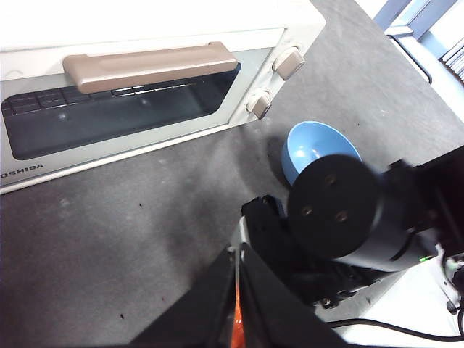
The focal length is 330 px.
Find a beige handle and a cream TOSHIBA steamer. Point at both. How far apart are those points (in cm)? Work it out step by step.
Beige handle: pixel (102, 72), depth: about 22.7 cm
Cream TOSHIBA steamer: pixel (148, 75), depth: about 24.6 cm
Gap across the image: about 2.7 cm
Depth gap = 24.6 - 22.7 = 1.9 cm
Distance = sqrt(gap across the image^2 + depth gap^2) = sqrt(2.7^2 + 1.9^2) = 3.3 cm
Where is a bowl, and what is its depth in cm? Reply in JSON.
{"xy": [312, 141], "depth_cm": 53.8}
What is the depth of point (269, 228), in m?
0.272
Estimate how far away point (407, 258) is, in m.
0.208
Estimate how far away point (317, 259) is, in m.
0.240
